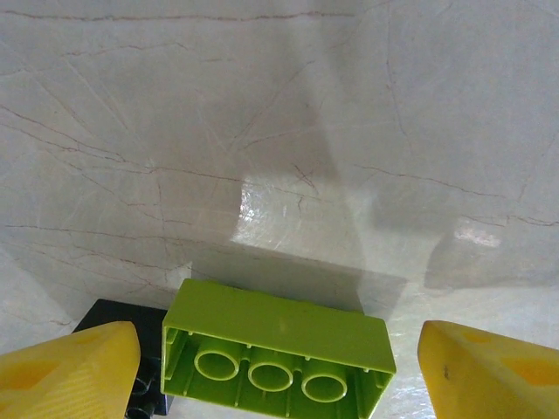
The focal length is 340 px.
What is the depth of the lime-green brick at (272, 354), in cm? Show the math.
Actual span ≈ 6.3 cm
Opposite edges: (162, 331), (391, 380)
Span in pixels = sqrt((391 - 162)^2 + (380 - 331)^2) = 234 px
Depth = focal length * actual span / span in pixels = 340 * 6.3 / 234 = 9.2 cm
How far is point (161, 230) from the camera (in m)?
0.104
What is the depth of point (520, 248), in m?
0.095
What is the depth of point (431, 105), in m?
0.080
